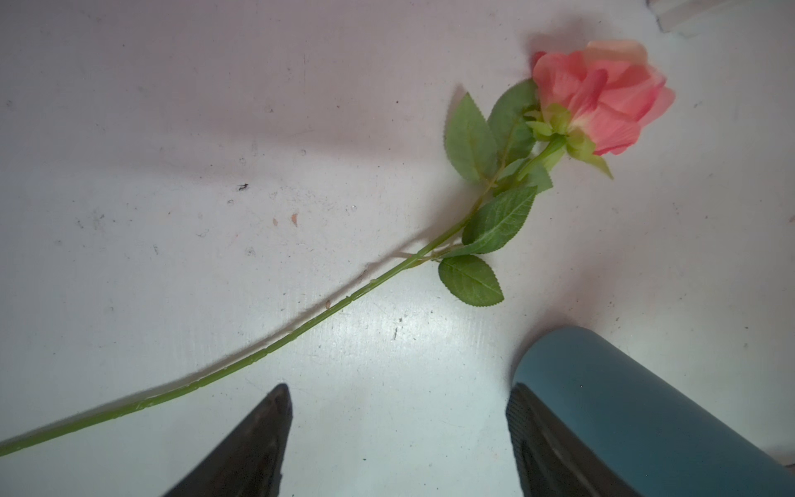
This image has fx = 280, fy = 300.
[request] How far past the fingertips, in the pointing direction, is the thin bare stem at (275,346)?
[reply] The thin bare stem at (275,346): 84 mm.
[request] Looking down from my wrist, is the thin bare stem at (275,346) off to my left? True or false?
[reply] True
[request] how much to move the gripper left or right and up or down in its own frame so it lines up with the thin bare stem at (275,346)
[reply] Move the gripper 88 mm to the left and 63 mm down.
